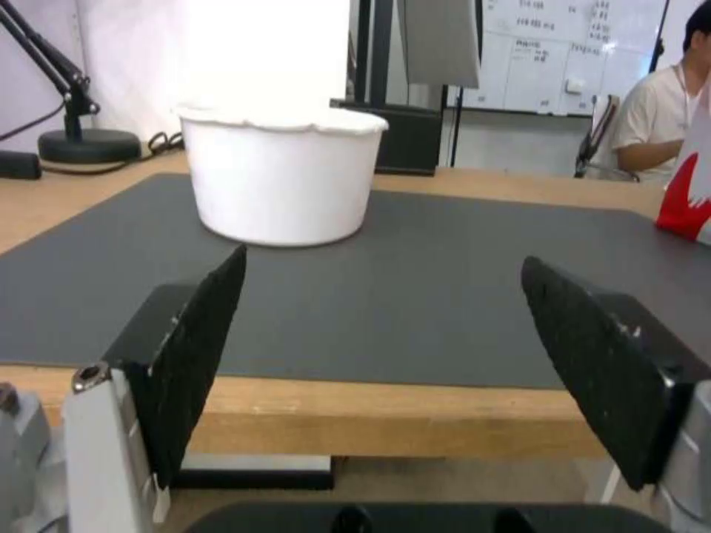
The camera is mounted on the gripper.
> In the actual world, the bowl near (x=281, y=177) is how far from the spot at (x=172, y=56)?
574 mm
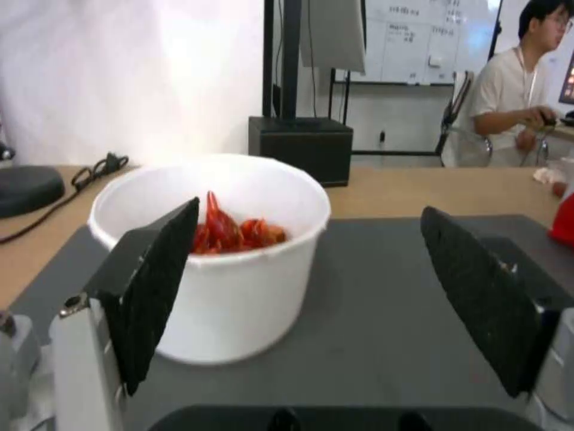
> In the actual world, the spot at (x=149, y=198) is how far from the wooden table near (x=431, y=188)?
584 mm
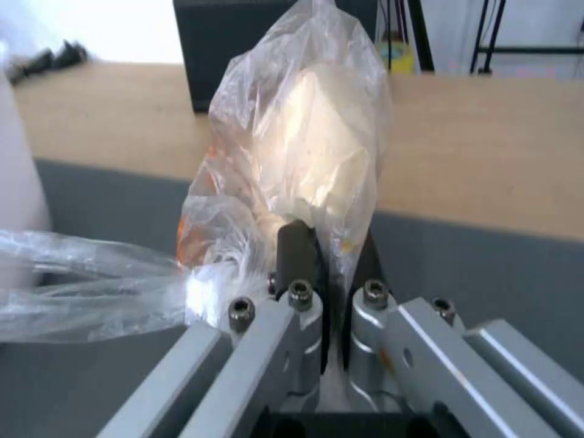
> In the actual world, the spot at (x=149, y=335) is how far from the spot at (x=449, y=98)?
354 mm
